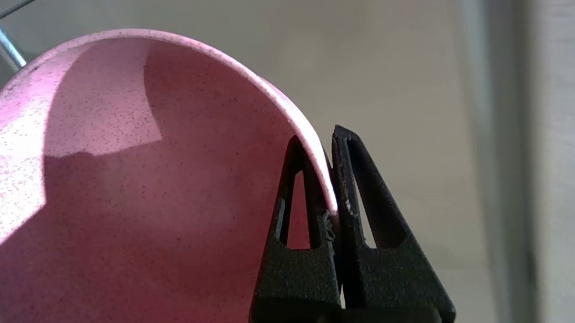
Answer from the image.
Compare the depth of the point at column 423, row 228 and the point at column 199, row 245. Which is farther? Tell me briefly.
=> That's the point at column 423, row 228.
What's the 3D distance the point at column 357, row 124 to the point at column 199, row 245? Report lengths in cm. Tell me briefly.
=> Roughly 13.9 centimeters.
Tell me if the point at column 357, row 124 is farther away than the point at column 439, row 261. Answer yes or no.
=> No
